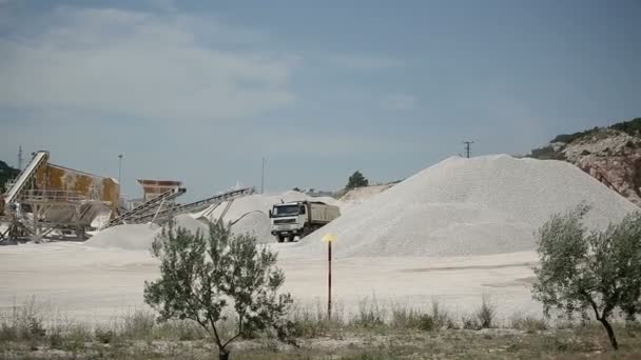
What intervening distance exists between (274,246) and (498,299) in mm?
23115

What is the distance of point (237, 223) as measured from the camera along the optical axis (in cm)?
5306

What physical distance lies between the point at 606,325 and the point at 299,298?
10.0 m

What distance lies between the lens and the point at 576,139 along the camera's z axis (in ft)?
242

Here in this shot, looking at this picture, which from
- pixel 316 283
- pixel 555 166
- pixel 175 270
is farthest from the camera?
pixel 555 166

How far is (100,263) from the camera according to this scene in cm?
3641

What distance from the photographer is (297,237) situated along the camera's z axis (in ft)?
152

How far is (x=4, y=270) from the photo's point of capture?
105 ft

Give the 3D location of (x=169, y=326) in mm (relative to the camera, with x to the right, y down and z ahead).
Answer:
(-2731, 2655, 13094)

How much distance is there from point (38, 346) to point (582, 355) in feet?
27.1

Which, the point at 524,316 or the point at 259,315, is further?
the point at 524,316

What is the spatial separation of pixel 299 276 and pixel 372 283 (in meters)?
4.09

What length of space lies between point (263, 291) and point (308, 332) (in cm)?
270

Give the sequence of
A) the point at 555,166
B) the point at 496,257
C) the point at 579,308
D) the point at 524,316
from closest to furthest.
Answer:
the point at 579,308
the point at 524,316
the point at 496,257
the point at 555,166

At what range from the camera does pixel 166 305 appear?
10031 mm

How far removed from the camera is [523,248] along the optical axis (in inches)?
1401

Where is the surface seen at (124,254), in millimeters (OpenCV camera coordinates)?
(-11331, 4306, 42031)

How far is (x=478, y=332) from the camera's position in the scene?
44.8 feet

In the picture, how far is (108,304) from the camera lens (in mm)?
19594

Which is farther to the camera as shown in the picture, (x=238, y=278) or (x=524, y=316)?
(x=524, y=316)

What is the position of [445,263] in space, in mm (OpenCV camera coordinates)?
(5602, 3759, 32531)

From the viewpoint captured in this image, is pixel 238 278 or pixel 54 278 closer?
pixel 238 278

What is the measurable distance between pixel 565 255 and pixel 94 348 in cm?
746
